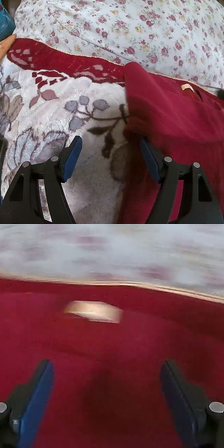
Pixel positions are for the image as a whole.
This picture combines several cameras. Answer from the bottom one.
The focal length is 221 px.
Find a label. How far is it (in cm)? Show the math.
Location: (93, 311)
Edge pixels: (65, 308), (122, 313)
Span in pixels = √((122 - 65)² + (313 - 308)²) = 57 px
True span ≈ 7.0 cm
Distance from the camera = focal length × true span / span in pixels = 221 × 7.0 / 57 = 27.1 cm
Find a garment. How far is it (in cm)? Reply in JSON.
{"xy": [138, 333], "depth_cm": 22.8}
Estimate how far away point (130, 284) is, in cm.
29.5
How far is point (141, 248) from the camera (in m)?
0.267
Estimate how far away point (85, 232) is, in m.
0.280
